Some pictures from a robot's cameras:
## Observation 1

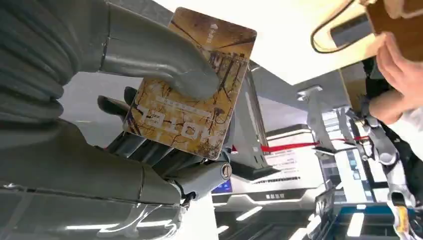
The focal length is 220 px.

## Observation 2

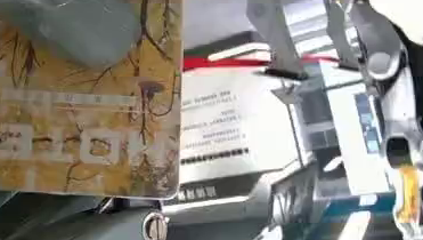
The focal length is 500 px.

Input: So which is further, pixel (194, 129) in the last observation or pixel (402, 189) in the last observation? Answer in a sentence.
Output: Between pixel (194, 129) in the last observation and pixel (402, 189) in the last observation, the more distant from the lens is pixel (194, 129) in the last observation.
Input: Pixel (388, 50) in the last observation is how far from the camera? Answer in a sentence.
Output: The range from the camera to pixel (388, 50) in the last observation is 1.6 meters.
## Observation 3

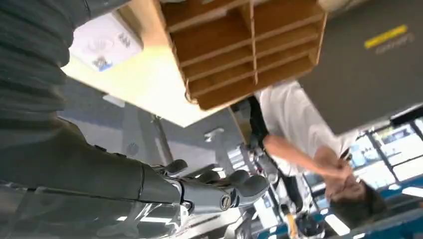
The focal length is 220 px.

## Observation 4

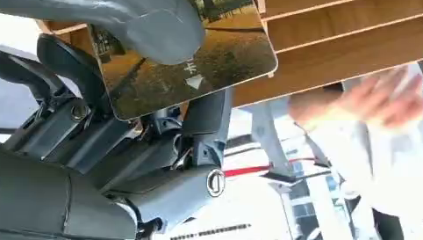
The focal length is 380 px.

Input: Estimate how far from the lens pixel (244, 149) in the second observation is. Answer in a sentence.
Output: The depth at pixel (244, 149) in the second observation is 6.3 meters.
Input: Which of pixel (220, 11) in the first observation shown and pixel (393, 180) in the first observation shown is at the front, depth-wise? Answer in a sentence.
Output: Between pixel (220, 11) in the first observation shown and pixel (393, 180) in the first observation shown, the one more in the foreground is pixel (220, 11) in the first observation shown.
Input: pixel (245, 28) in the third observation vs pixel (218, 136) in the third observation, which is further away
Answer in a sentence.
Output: For pixel (245, 28) in the third observation versus pixel (218, 136) in the third observation, the deeper object is pixel (218, 136) in the third observation.
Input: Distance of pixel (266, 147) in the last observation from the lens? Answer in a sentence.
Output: The z-distance from the camera to pixel (266, 147) in the last observation is 3.5 meters.
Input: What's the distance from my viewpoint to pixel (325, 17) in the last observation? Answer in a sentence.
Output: Along the camera's viewing axis, pixel (325, 17) in the last observation is 0.2 meters out.
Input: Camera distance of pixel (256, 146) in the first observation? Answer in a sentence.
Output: In camera coordinates, pixel (256, 146) in the first observation has a depth of 1.4 meters.
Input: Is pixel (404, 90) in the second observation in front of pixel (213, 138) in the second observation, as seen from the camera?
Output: yes
